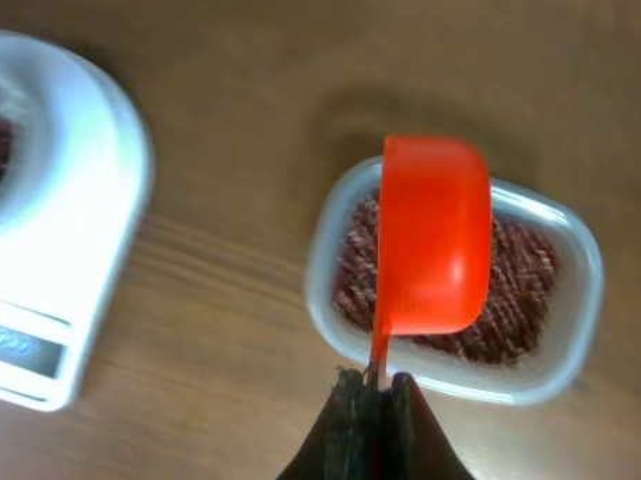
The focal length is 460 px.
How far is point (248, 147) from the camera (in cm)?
32.2
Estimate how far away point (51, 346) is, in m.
0.286
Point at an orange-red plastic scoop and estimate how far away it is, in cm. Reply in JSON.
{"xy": [410, 298], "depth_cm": 10.0}
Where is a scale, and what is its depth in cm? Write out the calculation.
Position in the image: (28, 269)
Edge pixels: (16, 402), (69, 52)
Apparent size = √((69 - 16)² + (402 - 52)²) = 354 px
True size ≈ 22.4 cm
Distance = focal length × true size / apparent size = 460 × 22.4 / 354 = 29.1 cm
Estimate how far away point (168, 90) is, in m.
0.320
